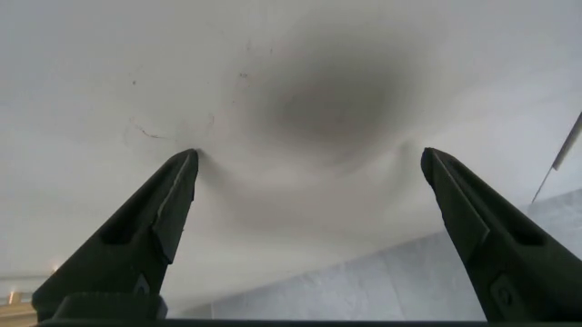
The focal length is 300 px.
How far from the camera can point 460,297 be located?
55.5cm

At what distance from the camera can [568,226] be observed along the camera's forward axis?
492 millimetres

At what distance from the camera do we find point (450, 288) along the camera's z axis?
566mm

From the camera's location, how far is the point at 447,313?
56.2 cm

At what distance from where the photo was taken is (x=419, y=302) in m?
0.589
